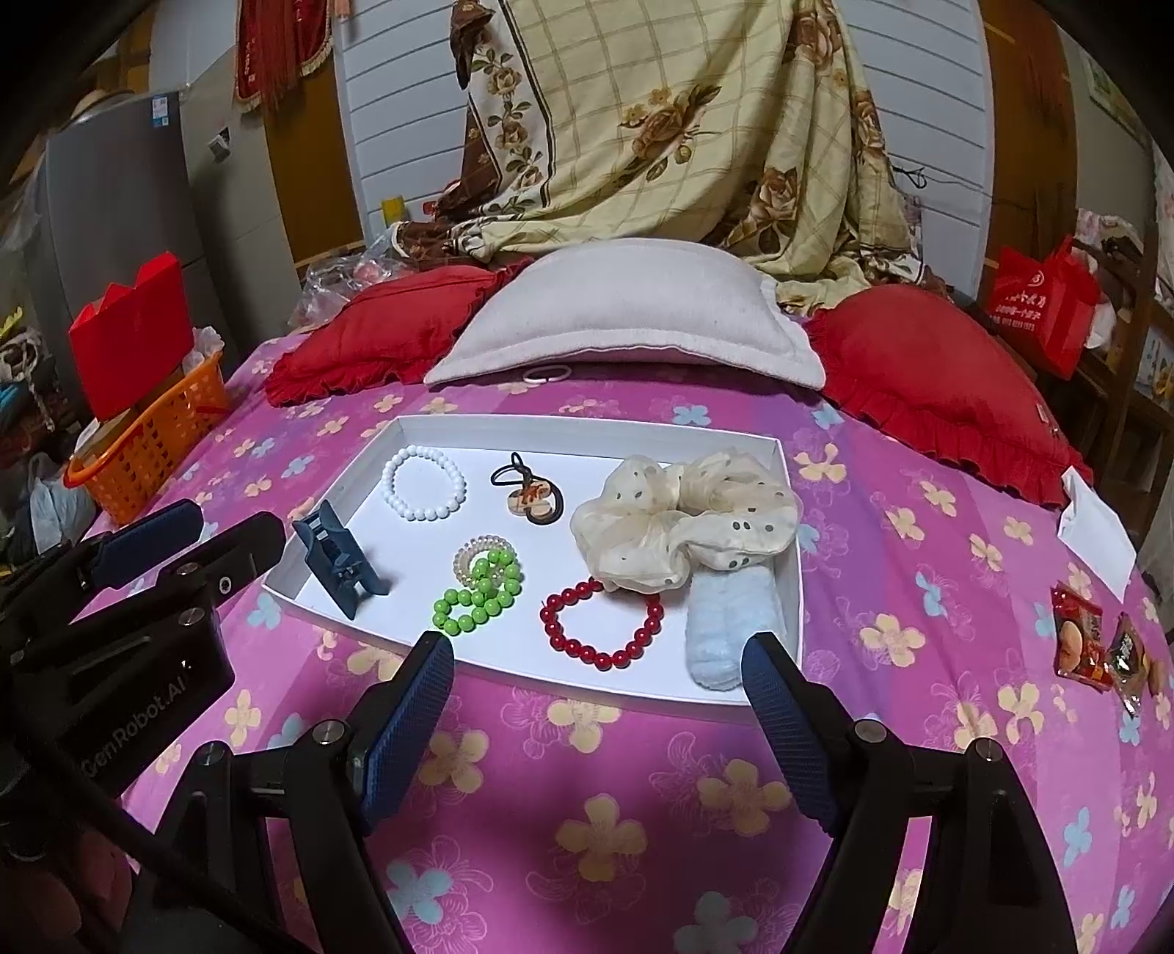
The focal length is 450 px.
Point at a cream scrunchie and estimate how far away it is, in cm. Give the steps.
Location: (719, 511)
Endpoints: (578, 545), (781, 483)
Size in pixels = sqrt((781 - 578)^2 + (545 - 483)^2) = 212 px
Physical size ≈ 12.5 cm
Distance = focal length * physical size / size in pixels = 450 * 12.5 / 212 = 26.5 cm
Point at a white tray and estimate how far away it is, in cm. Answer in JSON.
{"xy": [577, 452], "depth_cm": 37.3}
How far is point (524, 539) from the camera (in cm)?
31.1
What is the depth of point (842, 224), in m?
0.733
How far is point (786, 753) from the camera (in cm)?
8.2
